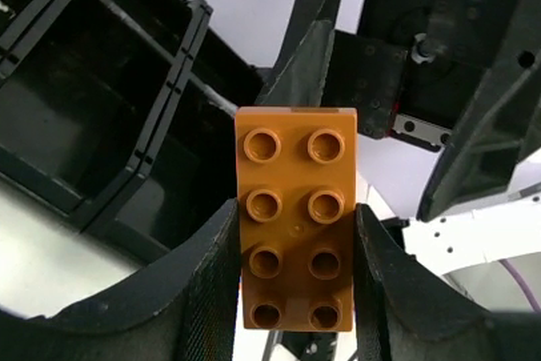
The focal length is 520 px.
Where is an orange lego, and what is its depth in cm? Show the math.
Position in the image: (295, 220)
Endpoints: (295, 108), (295, 331)
Span in the image = 331 - 108 = 223 px
Real span: about 6.0 cm
Distance = focal length * real span / span in the image = 520 * 6.0 / 223 = 14.0 cm
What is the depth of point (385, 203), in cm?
94.9
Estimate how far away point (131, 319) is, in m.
0.070
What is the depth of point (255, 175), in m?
0.135
